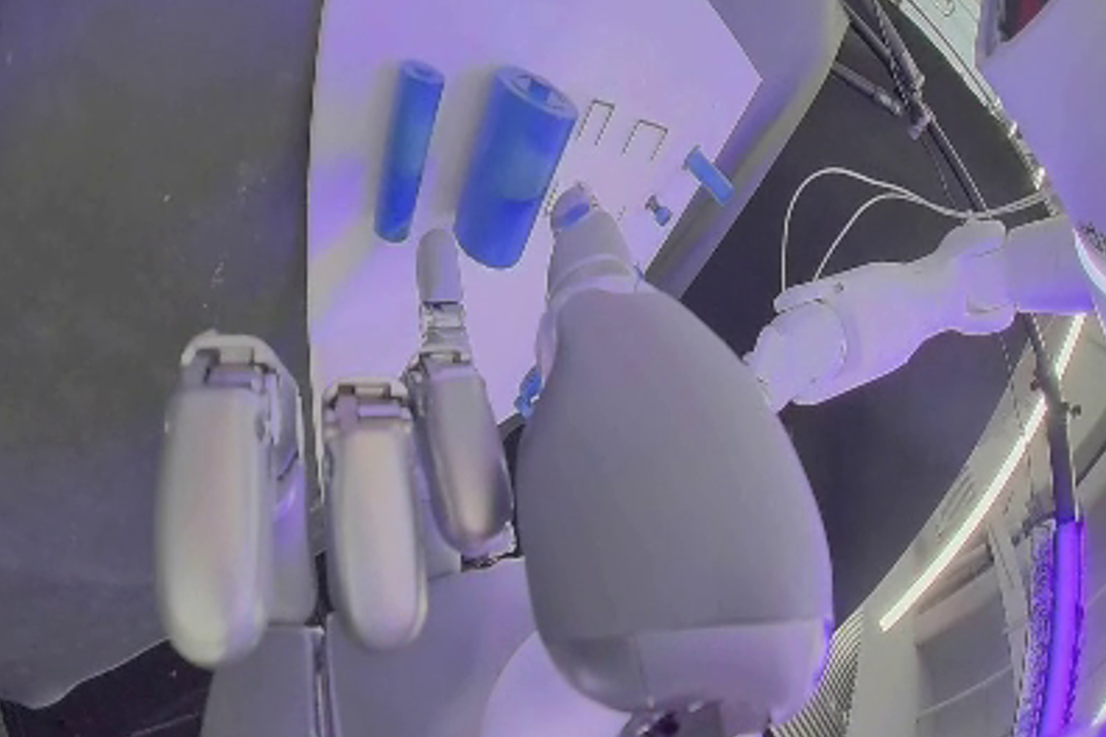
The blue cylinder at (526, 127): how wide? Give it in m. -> About 0.029 m.
